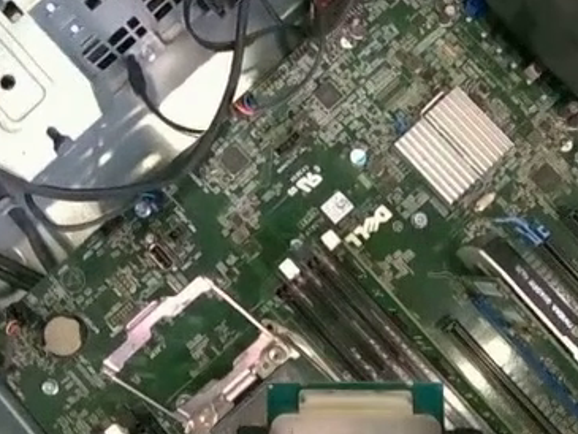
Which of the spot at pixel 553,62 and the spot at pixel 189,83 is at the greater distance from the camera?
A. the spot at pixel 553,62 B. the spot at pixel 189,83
B. the spot at pixel 189,83
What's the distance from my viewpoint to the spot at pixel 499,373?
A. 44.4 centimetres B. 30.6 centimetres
B. 30.6 centimetres
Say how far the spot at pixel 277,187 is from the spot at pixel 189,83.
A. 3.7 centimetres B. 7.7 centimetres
B. 7.7 centimetres
